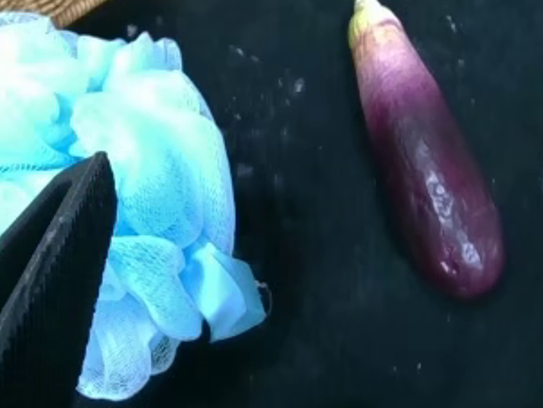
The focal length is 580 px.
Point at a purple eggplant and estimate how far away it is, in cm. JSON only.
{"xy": [443, 204], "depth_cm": 25.1}
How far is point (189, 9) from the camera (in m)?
0.307
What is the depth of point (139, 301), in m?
0.176
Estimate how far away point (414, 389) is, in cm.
25.3
